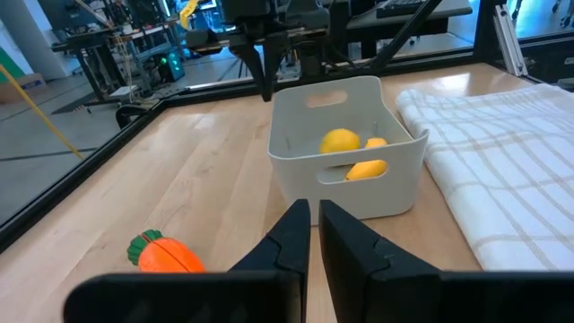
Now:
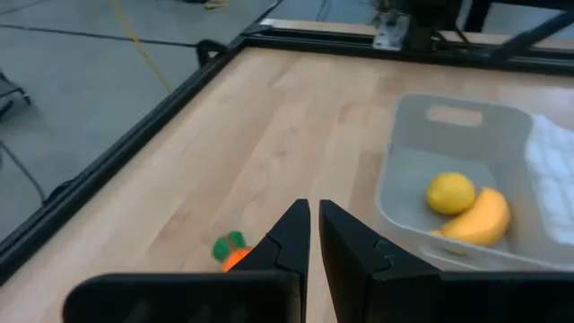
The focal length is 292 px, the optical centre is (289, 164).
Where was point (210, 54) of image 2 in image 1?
[131, 118]
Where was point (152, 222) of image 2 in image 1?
[68, 259]
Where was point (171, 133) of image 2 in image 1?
[93, 184]
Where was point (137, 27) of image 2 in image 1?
[71, 138]
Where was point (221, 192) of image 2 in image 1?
[144, 215]
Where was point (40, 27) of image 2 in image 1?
out of view
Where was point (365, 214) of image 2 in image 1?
[283, 194]
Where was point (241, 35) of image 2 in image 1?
[161, 99]
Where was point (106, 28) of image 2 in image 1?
[36, 145]
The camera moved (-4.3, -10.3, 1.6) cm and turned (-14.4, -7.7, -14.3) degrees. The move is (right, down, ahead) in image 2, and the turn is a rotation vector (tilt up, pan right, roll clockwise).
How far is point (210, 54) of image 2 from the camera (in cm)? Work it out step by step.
Same point in image 1: (131, 118)
Lens distortion: small
Corrected for the turn = (131, 118) rotated by (14.4, 7.7, 14.3) degrees = (192, 9)
Disparity in y = 9 − 54 = -45 px
Pixels from centre = 9 − 164 = -155 px
Depth = (focal length × move down − pixels from centre × move ahead) / disparity = (292 × (-10.3) − (-155) × 1.6) / (-45) = (-3007.6 − (-248)) / (-45) = -2759.6 / (-45) = 61.3 cm
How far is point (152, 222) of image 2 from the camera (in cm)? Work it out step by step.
Same point in image 1: (68, 259)
Lens distortion: small
Corrected for the turn = (68, 259) rotated by (14.4, 7.7, 14.3) degrees = (123, 133)
Disparity in y = 133 − 222 = -89 px
Pixels from centre = 133 − 164 = -31 px
Depth = (focal length × move down − pixels from centre × move ahead) / disparity = (292 × (-10.3) − (-31) × 1.6) / (-89) = (-3007.6 − (-49.6)) / (-89) = -2958 / (-89) = 33.2 cm
